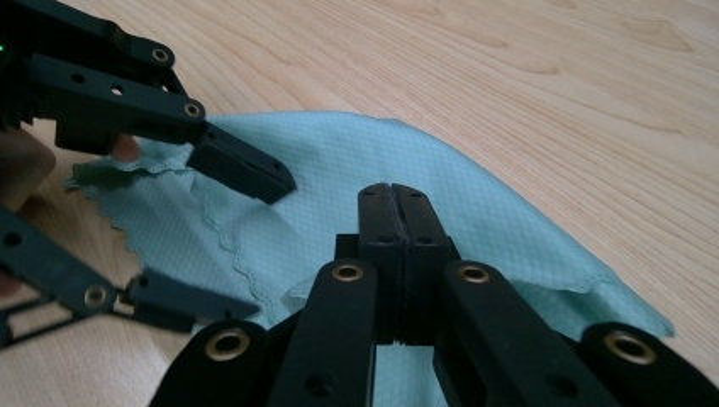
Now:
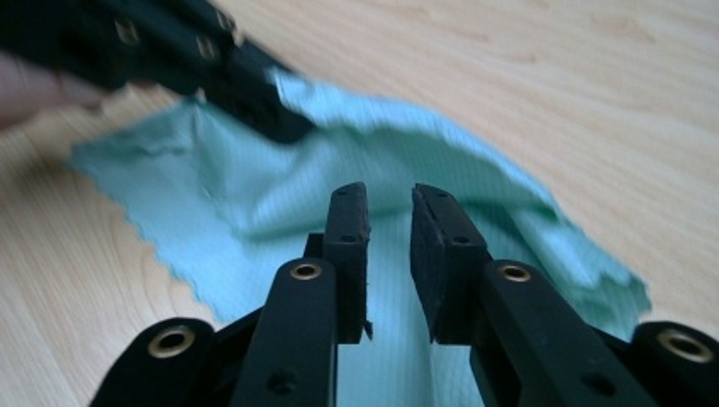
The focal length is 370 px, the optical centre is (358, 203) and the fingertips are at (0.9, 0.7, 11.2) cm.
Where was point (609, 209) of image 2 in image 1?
[628, 246]
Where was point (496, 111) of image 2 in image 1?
[512, 130]
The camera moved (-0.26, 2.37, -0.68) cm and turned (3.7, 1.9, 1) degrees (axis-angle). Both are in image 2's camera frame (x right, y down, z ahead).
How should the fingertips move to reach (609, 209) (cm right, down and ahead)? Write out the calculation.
Same point in image 1: (628, 246)
Lens distortion: small
Corrected for the turn = (628, 246) rotated by (-3.7, -1.9, -1) degrees = (613, 265)
Shift in y = 265 − 209 = 56 px
Pixels from centre = 265 − 203 = 62 px
Depth = (focal length × move down − pixels from centre × move ahead) ÷ shift = (370 × 2.37 − 62 × (-0.68)) ÷ 56 = (876.9 − (-42.16)) ÷ 56 = 919.06 ÷ 56 = 16.4 cm
Right of the camera = (x − centre x) × depth ÷ focal length = (609 − 358) × 16.4 ÷ 370 = 11.1 cm
Down from the camera = (y − centre y) × depth ÷ focal length = (209 − 203) × 16.4 ÷ 370 = 0.3 cm
From the fingertips = (right, down, depth) − fingertips = (11.1, 0.3, 16.4) − (0.9, 0.7, 11.2) = (10.2, -0.4, 5.2) cm
Is that point where the fingertips would close? no
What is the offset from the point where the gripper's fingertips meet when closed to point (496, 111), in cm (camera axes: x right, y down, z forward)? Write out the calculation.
Same point in image 1: (512, 130)
Lens distortion: small
Corrected for the turn = (512, 130) rotated by (-3.7, -1.9, -1) degrees = (495, 153)
Shift in y = 153 − 111 = 42 px
Pixels from centre = 153 − 203 = -50 px
Depth = (focal length × move down − pixels from centre × move ahead) ÷ shift = (370 × 2.37 − (-50) × (-0.68)) ÷ 42 = (876.9 − 34) ÷ 42 = 842.9 ÷ 42 = 20.1 cm
Right of the camera = (x − centre x) × depth ÷ focal length = (496 − 358) × 20.1 ÷ 370 = 7.5 cm
Down from the camera = (y − centre y) × depth ÷ focal length = (111 − 203) × 20.1 ÷ 370 = -5.0 cm
From the fingertips = (right, down, depth) − fingertips = (7.5, -5.0, 20.1) − (0.9, 0.7, 11.2) = (6.6, -5.7, 8.9) cm
Is that point where the fingertips would close? no
